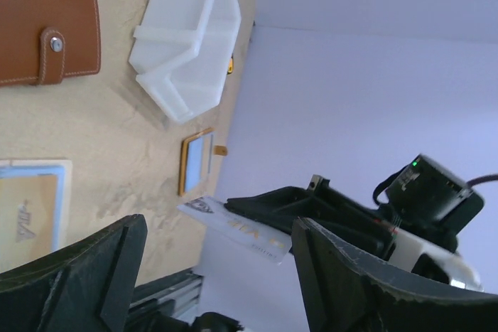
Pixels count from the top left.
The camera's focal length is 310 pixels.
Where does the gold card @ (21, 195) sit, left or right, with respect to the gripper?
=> left
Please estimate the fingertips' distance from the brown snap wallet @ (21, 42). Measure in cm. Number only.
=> 17.3
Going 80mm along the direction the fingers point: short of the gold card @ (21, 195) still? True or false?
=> False
